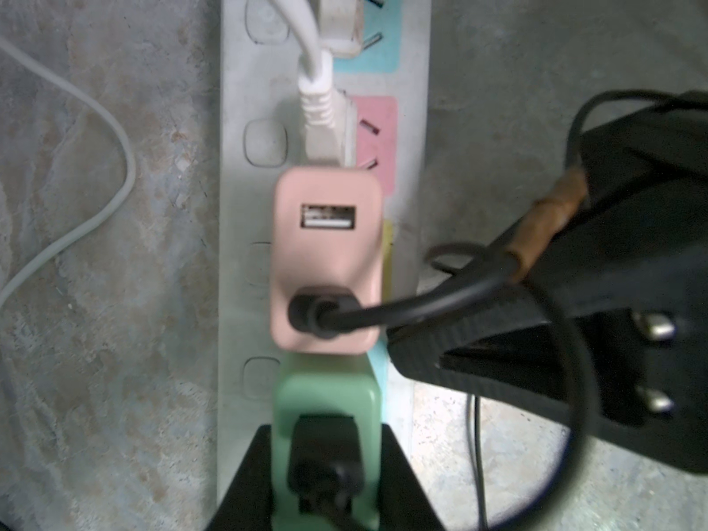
The extra depth of the point at <105, 305> over the point at <370, 426> is 6.2 centimeters.
A straight line from the point at <59, 349> to the point at <349, 433> would be 15.8 centimeters long.
The depth of the point at <427, 440> exceeds that of the point at <458, 356> by 4.9 centimeters.
